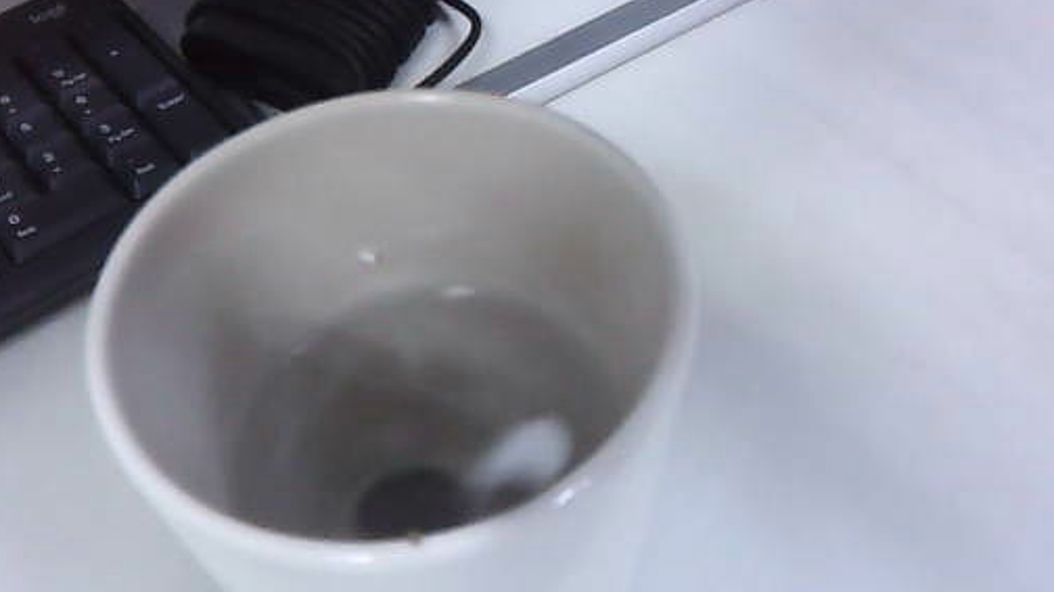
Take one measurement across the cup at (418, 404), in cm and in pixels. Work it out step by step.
Actual size ≈ 8.3 cm
Opposite edges: (220, 583), (655, 191)
Apparent size = √((655 - 220)² + (583 - 191)²) = 586 px
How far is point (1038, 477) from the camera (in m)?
0.242
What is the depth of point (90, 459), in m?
0.265
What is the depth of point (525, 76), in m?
0.343
